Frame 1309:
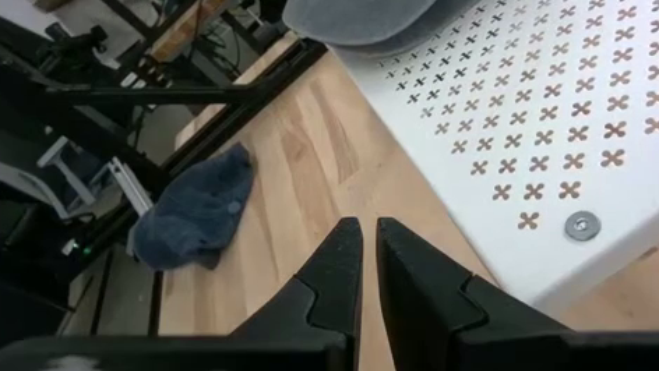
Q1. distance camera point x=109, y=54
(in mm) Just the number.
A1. 1963

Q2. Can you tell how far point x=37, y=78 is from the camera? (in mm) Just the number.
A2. 631

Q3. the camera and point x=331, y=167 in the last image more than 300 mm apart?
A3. yes

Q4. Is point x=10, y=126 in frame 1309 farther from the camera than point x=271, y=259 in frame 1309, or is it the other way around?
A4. point x=10, y=126 in frame 1309

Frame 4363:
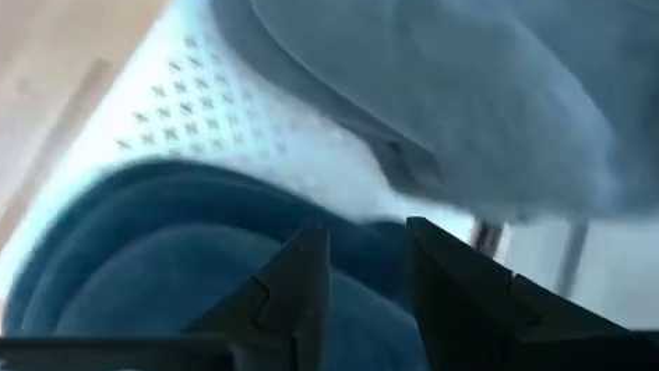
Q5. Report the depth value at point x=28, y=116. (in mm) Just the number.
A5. 342

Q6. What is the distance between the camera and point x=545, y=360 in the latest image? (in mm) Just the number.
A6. 54

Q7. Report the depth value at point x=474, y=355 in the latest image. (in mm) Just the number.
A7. 73

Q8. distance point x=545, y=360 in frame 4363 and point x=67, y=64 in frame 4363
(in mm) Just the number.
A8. 395

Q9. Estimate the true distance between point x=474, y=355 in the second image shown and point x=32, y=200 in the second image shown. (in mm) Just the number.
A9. 366

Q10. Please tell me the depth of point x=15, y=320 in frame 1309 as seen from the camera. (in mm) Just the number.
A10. 2849

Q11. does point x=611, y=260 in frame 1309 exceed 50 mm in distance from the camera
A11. yes

